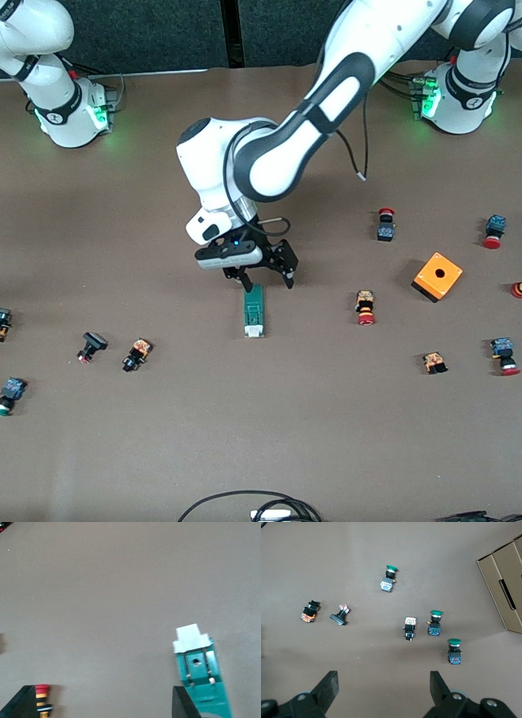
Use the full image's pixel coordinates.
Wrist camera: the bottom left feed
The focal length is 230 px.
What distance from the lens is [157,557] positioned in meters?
0.36

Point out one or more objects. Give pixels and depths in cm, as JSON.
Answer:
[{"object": "switch", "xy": [202, 677], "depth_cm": 24.3}]

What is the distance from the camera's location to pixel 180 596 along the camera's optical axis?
0.33m

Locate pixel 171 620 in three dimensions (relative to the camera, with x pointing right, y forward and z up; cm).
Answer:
(5.6, 32.2, 0.0)

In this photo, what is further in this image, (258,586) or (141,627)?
(141,627)

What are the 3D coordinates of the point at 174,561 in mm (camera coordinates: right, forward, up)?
(65, 344, 87)

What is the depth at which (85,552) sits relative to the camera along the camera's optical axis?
0.42m

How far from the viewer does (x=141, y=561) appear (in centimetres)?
36.8

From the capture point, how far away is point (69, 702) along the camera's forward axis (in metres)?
0.35

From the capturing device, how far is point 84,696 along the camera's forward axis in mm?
345

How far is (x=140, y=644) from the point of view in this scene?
0.33 m

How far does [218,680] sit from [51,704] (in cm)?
25.8

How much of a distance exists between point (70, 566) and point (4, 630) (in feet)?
0.62

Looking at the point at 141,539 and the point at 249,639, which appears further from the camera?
the point at 141,539

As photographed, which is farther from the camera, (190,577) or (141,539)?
(141,539)

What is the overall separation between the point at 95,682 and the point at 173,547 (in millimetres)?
234

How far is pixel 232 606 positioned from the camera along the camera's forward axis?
294 mm

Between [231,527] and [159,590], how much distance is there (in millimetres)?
132
